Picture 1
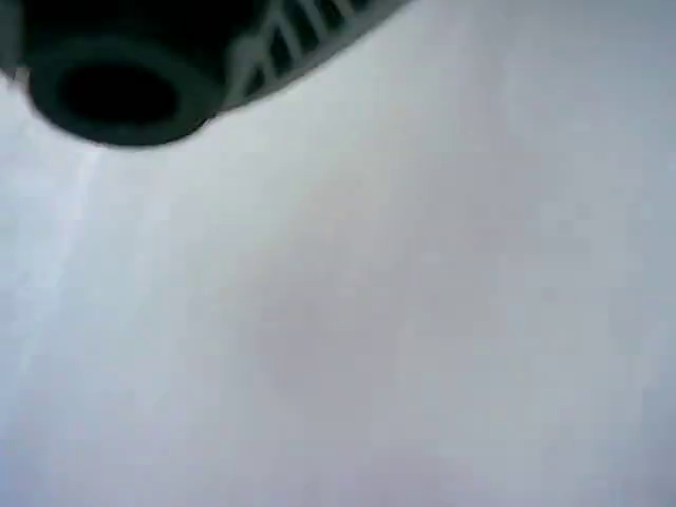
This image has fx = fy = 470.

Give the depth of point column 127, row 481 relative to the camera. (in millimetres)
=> 240
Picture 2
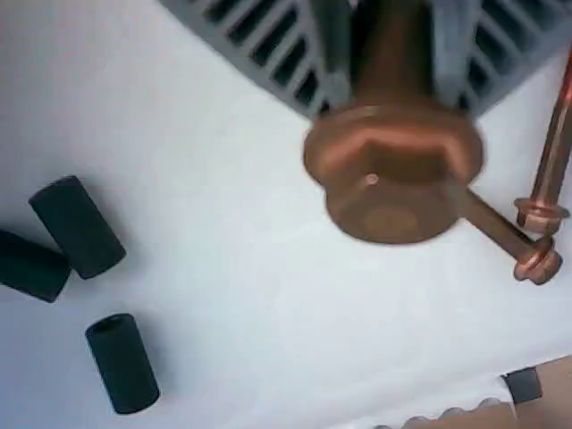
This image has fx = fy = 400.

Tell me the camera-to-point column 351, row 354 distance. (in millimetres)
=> 268
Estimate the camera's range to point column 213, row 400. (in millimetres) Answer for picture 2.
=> 266
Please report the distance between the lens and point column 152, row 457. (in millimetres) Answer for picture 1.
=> 243
